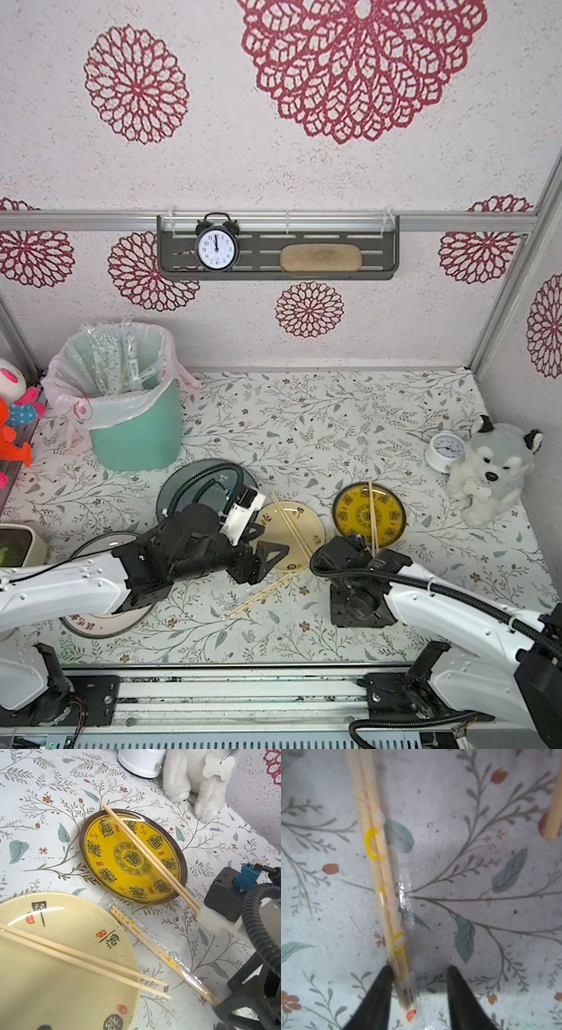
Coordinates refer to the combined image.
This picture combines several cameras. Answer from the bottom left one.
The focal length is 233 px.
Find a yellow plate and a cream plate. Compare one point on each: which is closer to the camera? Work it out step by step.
Yellow plate: pixel (180, 867), depth ≈ 33.1 cm
Cream plate: pixel (41, 1005), depth ≈ 18.8 cm
Compare the depths: 18.8 < 33.1
Answer: cream plate
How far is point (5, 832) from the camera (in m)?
0.264
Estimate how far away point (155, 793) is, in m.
0.434
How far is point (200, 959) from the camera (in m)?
0.277
